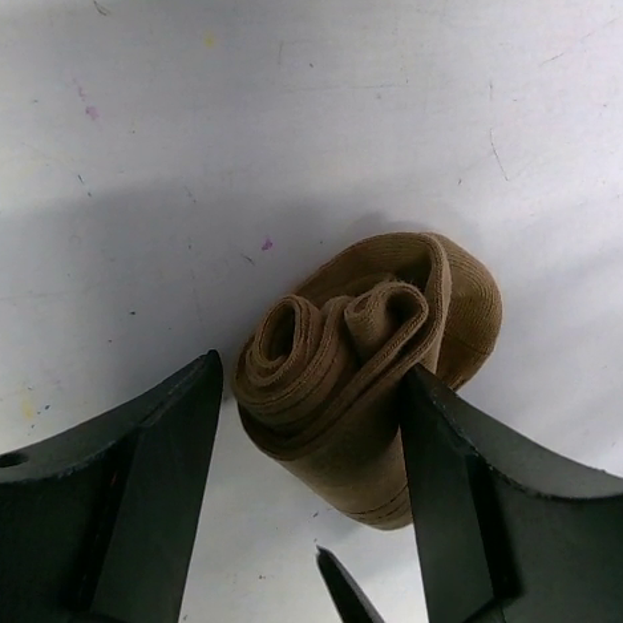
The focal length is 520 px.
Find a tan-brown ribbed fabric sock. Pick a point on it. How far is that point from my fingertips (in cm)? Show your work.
Where the fingertips would meet: at (307, 369), depth ≈ 14.9 cm
Tan-brown ribbed fabric sock: at (403, 300), depth ≈ 13.8 cm
Forward = object depth − fingertip depth = 13.8 − 14.9 = -1.1 cm
Right of the fingertips ≈ 2.6 cm
Down from the fingertips ≈ -1.9 cm
Total distance = √(forward² + right² + down²) = √((-1.1)² + 2.6² + (-1.9)²) = 3.4 cm
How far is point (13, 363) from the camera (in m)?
0.12
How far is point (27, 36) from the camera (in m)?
0.10
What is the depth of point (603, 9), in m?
0.18
